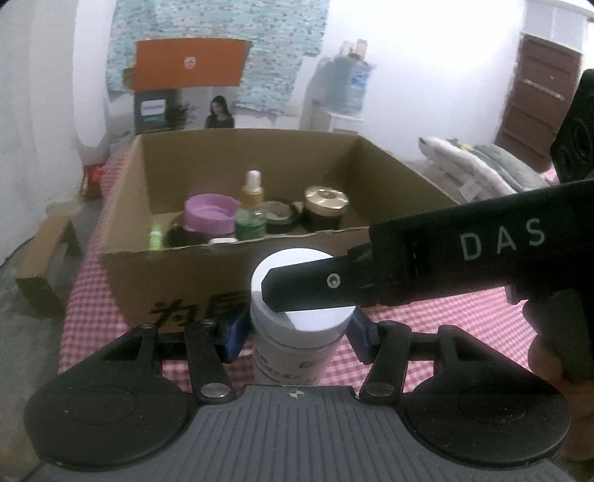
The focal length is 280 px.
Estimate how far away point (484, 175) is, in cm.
57.7
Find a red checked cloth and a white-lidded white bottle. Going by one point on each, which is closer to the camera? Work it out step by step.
Red checked cloth: pixel (93, 304), depth ≈ 20.2 cm
White-lidded white bottle: pixel (297, 330), depth ≈ 10.0 cm
Depths: 10.0 < 20.2
Answer: white-lidded white bottle
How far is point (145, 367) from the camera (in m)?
0.07
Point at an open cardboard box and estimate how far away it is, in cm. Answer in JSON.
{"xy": [178, 282], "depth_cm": 14.5}
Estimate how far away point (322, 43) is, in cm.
142.9
